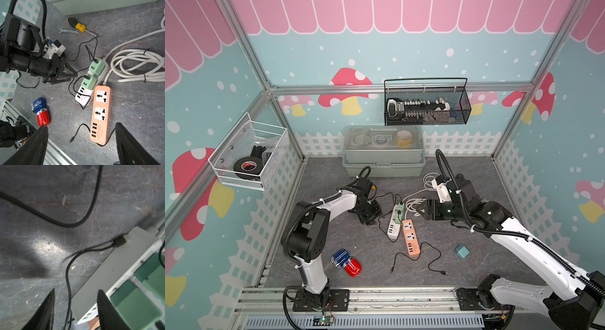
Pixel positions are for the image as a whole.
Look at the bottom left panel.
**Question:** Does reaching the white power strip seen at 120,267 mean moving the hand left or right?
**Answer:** Easy: right.

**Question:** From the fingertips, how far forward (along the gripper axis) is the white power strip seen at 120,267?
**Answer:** It's 3.1 cm.

